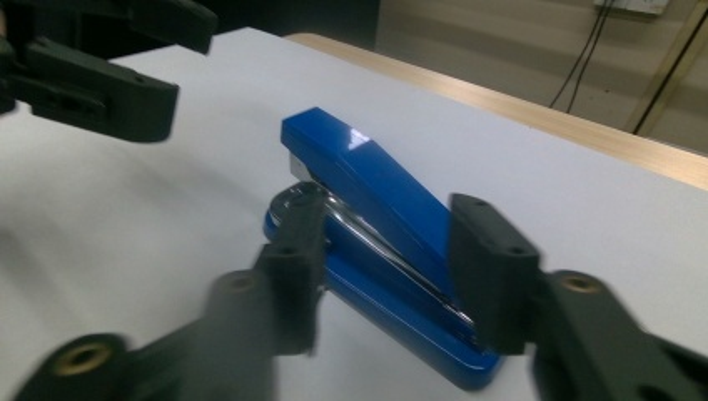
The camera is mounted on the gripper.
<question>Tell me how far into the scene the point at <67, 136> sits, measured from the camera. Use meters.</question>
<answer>about 0.270 m</answer>
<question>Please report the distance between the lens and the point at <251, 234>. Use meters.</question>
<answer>about 0.196 m</answer>
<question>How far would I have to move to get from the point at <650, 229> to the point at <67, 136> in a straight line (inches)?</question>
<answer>about 15.5 in</answer>
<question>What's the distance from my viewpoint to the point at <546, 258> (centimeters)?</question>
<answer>about 18.7 cm</answer>
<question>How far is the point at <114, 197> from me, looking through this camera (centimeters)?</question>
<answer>about 21.7 cm</answer>
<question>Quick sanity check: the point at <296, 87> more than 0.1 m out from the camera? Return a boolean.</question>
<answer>true</answer>
